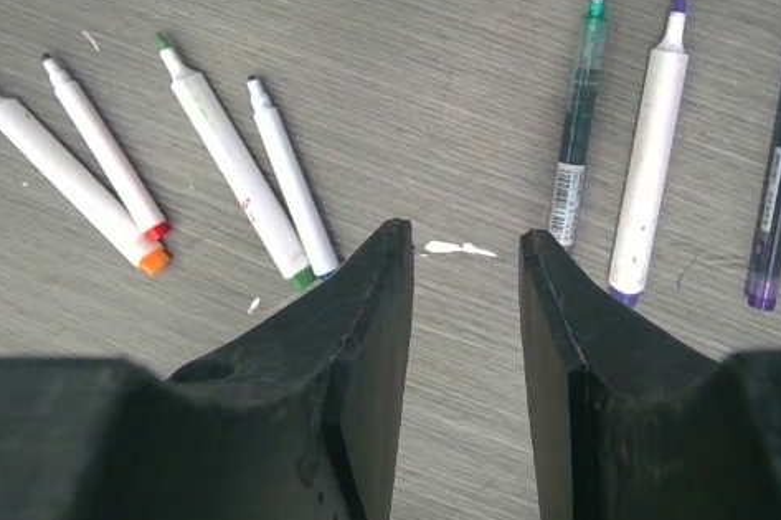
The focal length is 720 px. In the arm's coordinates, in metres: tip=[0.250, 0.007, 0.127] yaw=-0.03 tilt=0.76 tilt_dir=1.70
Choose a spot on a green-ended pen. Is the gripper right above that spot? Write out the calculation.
Green-ended pen: pixel (565, 205)
Going straight down, the gripper lands at: (514, 167)
Offset right in the image ≈ 0.019 m
Offset up in the image ≈ -0.012 m
Image right, in the arm's axes = (cos(yaw), sin(yaw)) = (cos(-0.03), sin(-0.03)) = (1.000, -0.030)
Image up, in the arm's axes = (-sin(yaw), cos(yaw)) = (0.030, 1.000)
Move = offset right * image right + offset up * image up = 0.019 * (1.000, -0.030) + (-0.012) * (0.030, 1.000) = (0.019, -0.013) m
New position = tip + move = (0.250, 0.007) + (0.019, -0.013) = (0.269, -0.006) m
Length of the move = sqrt(0.019^2 + (-0.013)^2) = 0.023 m
Lined up (within 0.02 m)? 0.023 >= 0.02, so no
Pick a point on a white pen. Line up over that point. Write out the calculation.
White pen: pixel (5, 111)
Going straight down, the gripper lands at: (514, 167)
Offset right in the image ≈ -0.204 m
Offset up in the image ≈ 0.020 m
Image right, in the arm's axes = (cos(yaw), sin(yaw)) = (cos(-0.03), sin(-0.03)) = (1.000, -0.030)
Image up, in the arm's axes = (-sin(yaw), cos(yaw)) = (0.030, 1.000)
Move = offset right * image right + offset up * image up = -0.204 * (1.000, -0.030) + 0.020 * (0.030, 1.000) = (-0.203, 0.026) m
New position = tip + move = (0.250, 0.007) + (-0.203, 0.026) = (0.047, 0.033) m
Length of the move = sqrt((-0.203)^2 + 0.026^2) = 0.205 m
Lined up before moving (within 0.02 m)? 0.205 >= 0.02, so no
